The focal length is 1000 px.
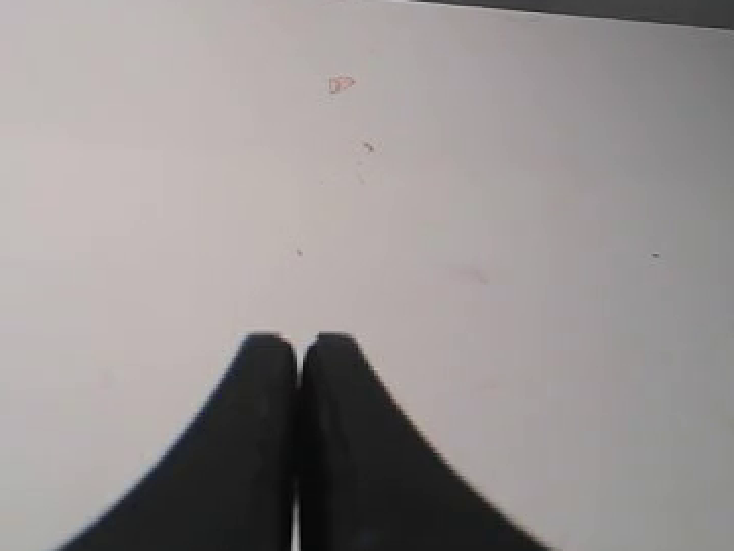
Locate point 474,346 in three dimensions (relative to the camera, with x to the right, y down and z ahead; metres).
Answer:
(0.043, 0.028, 0.412)

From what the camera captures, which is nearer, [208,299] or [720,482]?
[720,482]

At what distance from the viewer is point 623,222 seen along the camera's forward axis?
501mm

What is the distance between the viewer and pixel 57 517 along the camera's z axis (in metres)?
0.318

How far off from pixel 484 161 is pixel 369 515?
1.506 feet

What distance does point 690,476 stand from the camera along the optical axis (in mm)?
378

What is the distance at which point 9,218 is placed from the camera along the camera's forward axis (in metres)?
0.427

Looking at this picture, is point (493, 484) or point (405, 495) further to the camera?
point (493, 484)

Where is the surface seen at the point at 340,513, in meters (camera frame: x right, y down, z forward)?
(-0.002, 0.018, 0.080)

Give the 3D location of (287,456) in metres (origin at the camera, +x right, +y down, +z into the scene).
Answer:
(-0.007, 0.017, 0.095)

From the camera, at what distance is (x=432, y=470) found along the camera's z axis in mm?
87

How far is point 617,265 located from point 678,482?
0.125m

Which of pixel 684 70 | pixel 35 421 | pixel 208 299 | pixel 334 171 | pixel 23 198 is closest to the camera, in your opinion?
pixel 35 421

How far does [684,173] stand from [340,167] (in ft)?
0.612

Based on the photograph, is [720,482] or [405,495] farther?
[720,482]

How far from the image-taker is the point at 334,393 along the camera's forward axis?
0.330 feet

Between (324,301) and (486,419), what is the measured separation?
83mm

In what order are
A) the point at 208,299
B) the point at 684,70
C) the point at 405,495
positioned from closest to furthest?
the point at 405,495
the point at 208,299
the point at 684,70

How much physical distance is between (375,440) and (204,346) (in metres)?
0.302

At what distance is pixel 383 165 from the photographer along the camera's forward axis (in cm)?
50.8

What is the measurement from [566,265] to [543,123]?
0.130 meters

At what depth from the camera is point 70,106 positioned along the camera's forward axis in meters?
0.504

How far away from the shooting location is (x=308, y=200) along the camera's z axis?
0.474 m
